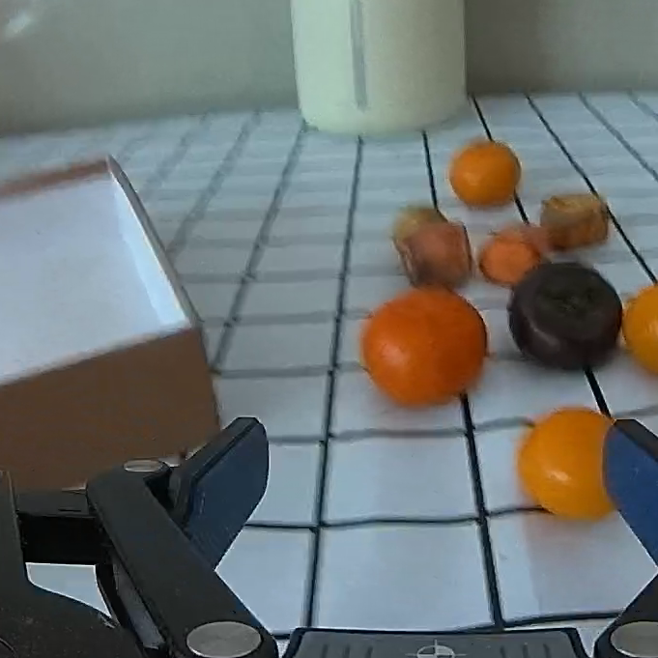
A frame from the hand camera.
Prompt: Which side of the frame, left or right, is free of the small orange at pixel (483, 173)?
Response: Left.

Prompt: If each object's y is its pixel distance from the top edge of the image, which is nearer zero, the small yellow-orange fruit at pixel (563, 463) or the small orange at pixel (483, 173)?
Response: The small orange.

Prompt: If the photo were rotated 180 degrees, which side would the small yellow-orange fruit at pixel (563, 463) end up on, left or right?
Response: Left.

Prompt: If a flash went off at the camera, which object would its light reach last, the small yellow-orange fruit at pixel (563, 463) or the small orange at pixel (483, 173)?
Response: The small orange.

